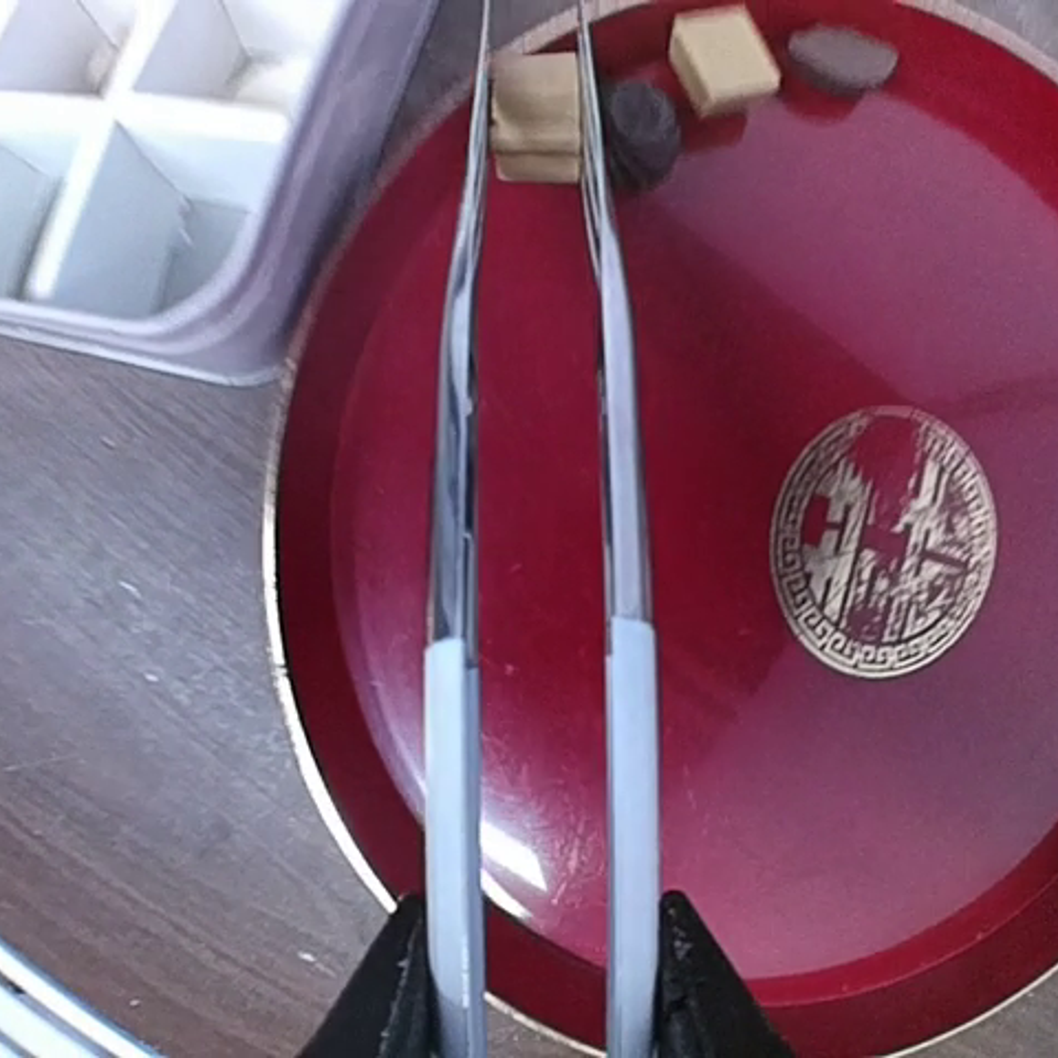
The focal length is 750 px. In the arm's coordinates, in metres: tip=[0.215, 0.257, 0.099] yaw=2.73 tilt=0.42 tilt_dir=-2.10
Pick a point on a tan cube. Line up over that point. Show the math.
Tan cube: at (534, 87)
Where the gripper would land: (525, 752)
Error right in the image ≈ 0.002 m
Error up in the image ≈ 0.133 m
Image right, in the arm's axes = (cos(yaw), sin(yaw)) = (cos(2.73), sin(2.73)) = (-0.916, 0.400)
Image up, in the arm's axes = (-sin(yaw), cos(yaw)) = (-0.400, -0.916)
Move = error right · image right + error up · image up = 0.002 · (-0.916, 0.400) + 0.133 · (-0.400, -0.916) = (-0.055, -0.121) m
Goal = tip + move = (0.215, 0.257) + (-0.055, -0.121) = (0.160, 0.136) m
Distance to move = √((-0.055)² + (-0.121)²) = 0.133 m
Already lined up (within 0.02 m)? 0.133 ≥ 0.02, so no
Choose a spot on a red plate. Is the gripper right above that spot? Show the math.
Red plate: at (951, 247)
Where the gripper would land: (525, 752)
Error right in the image ≈ 0.120 m
Error up in the image ≈ 0.129 m
Image right, in the arm's axes = (cos(yaw), sin(yaw)) = (cos(2.73), sin(2.73)) = (-0.916, 0.400)
Image up, in the arm's axes = (-sin(yaw), cos(yaw)) = (-0.400, -0.916)
Move = error right · image right + error up · image up = 0.120 · (-0.916, 0.400) + 0.129 · (-0.400, -0.916) = (-0.162, -0.070) m
Goal = tip + move = (0.215, 0.257) + (-0.162, -0.070) = (0.053, 0.187) m
Distance to move = √((-0.162)² + (-0.070)²) = 0.176 m
Lined up (within 0.02 m)? 0.176 ≥ 0.02, so no
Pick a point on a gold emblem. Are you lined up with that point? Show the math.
Gold emblem: at (887, 519)
Where the gripper would land: (525, 752)
Error right in the image ≈ 0.094 m
Error up in the image ≈ 0.054 m
Image right, in the arm's axes = (cos(yaw), sin(yaw)) = (cos(2.73), sin(2.73)) = (-0.916, 0.400)
Image up, in the arm's axes = (-sin(yaw), cos(yaw)) = (-0.400, -0.916)
Move = error right · image right + error up · image up = 0.094 · (-0.916, 0.400) + 0.054 · (-0.400, -0.916) = (-0.108, -0.012) m
Goal = tip + move = (0.215, 0.257) + (-0.108, -0.012) = (0.107, 0.245) m
Distance to move = √((-0.108)² + (-0.012)²) = 0.109 m
Lined up (within 0.02 m)? 0.109 ≥ 0.02, so no
